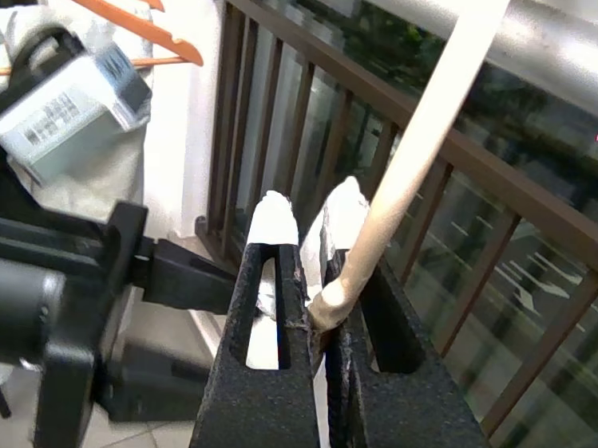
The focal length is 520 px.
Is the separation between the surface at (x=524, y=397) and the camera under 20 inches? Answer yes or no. No
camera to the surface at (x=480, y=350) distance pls 31.6 inches
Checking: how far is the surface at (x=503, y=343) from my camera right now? 30.1 inches
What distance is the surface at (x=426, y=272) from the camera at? 33.7 inches
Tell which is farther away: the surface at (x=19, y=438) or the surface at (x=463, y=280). The surface at (x=19, y=438)
